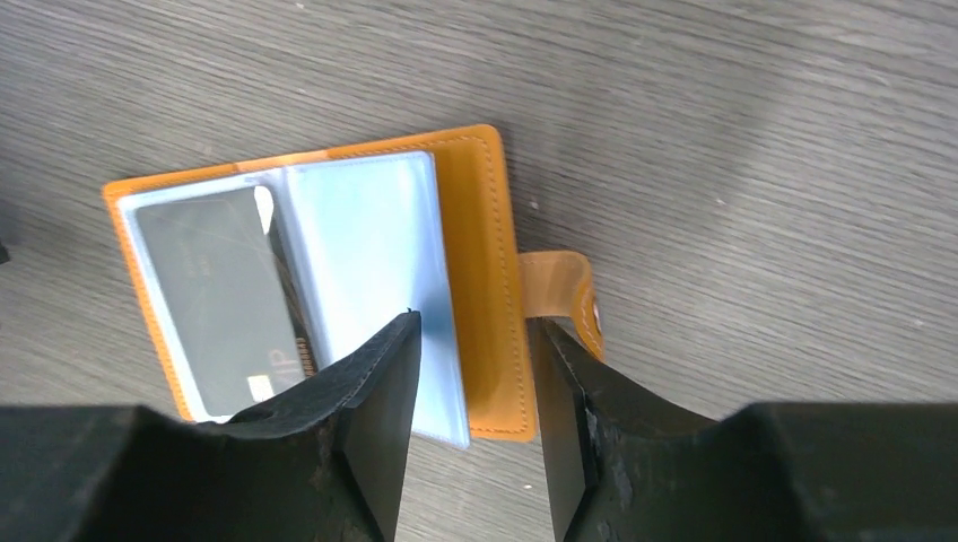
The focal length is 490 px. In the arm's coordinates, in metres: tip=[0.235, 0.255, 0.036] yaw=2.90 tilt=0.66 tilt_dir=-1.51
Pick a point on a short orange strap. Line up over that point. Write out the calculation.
Short orange strap: at (554, 271)
Where the gripper would land: (482, 313)
Error right in the image ~ 0.023 m
Error up in the image ~ 0.013 m
Image right, in the arm's axes = (cos(yaw), sin(yaw)) = (cos(2.90), sin(2.90)) = (-0.971, 0.239)
Image up, in the arm's axes = (-sin(yaw), cos(yaw)) = (-0.239, -0.971)
Move = error right * image right + error up * image up = 0.023 * (-0.971, 0.239) + 0.013 * (-0.239, -0.971) = (-0.025, -0.007) m
Target = tip + move = (0.235, 0.255) + (-0.025, -0.007) = (0.210, 0.248) m
Distance to move = sqrt((-0.025)**2 + (-0.007)**2) = 0.026 m
Lined up before moving (within 0.02 m)? 0.026 >= 0.02, so no
